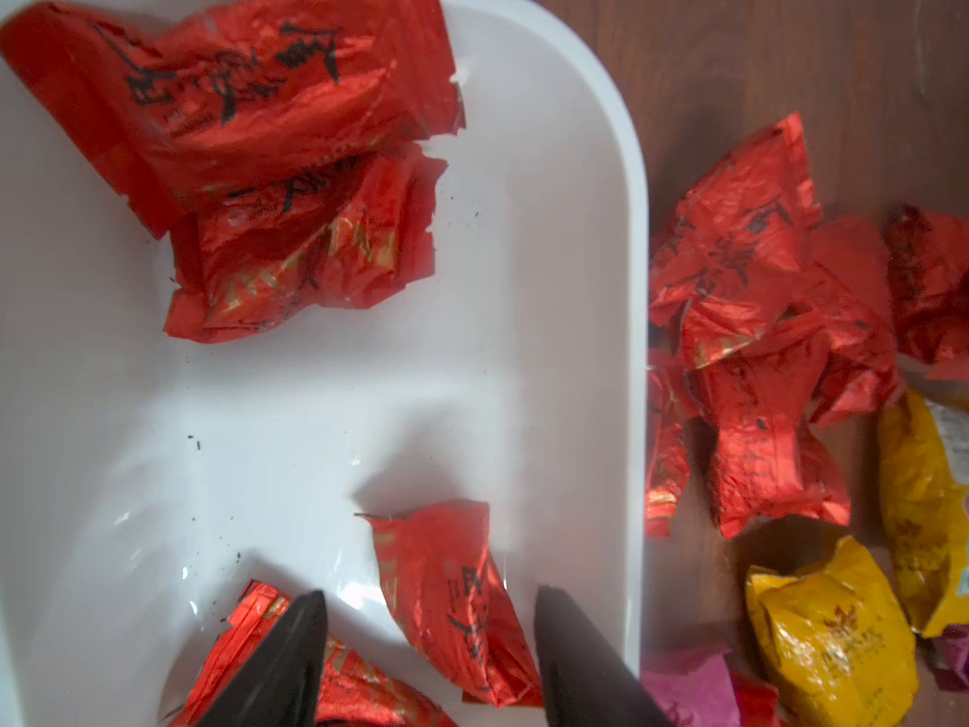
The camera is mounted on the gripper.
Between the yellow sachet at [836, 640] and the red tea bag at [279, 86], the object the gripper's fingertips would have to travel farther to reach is the yellow sachet.
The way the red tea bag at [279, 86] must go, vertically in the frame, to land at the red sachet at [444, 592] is down.
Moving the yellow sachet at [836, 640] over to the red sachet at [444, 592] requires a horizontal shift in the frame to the left.
